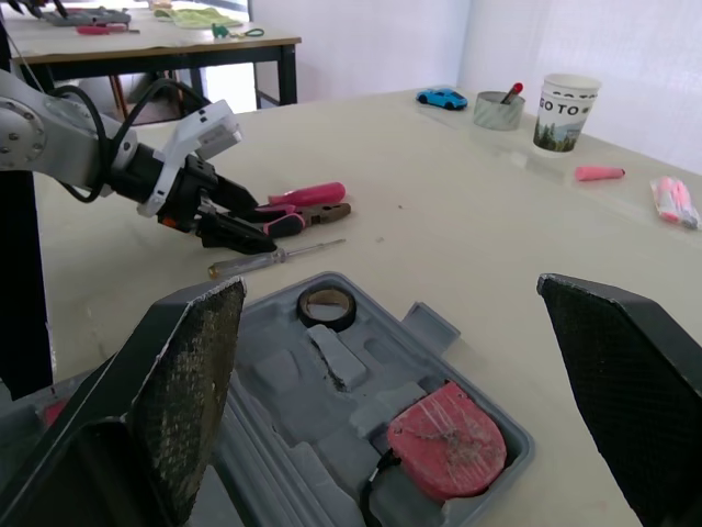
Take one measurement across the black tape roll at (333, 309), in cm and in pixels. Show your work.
True span ≈ 4.4 cm
Opposite edges: (297, 309), (355, 309)
Span in the image = 355 - 297 = 58 px
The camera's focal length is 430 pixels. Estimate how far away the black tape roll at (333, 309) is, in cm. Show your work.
Distance = focal length * true span / span in the image = 430 * 4.4 / 58 = 32.6 cm
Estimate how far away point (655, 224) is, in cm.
50.3
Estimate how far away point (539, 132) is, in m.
0.663
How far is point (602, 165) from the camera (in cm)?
64.2
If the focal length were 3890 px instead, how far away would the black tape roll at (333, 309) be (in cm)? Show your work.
Distance = focal length * true span / span in the image = 3890 * 4.4 / 58 = 295.1 cm
